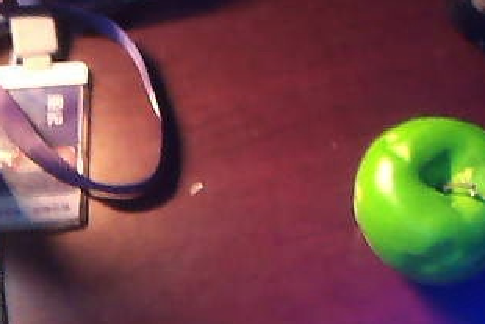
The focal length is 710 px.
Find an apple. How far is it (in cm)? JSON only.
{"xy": [438, 194], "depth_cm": 31.3}
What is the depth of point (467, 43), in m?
0.444
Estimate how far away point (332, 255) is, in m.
0.380
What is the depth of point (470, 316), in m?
0.364
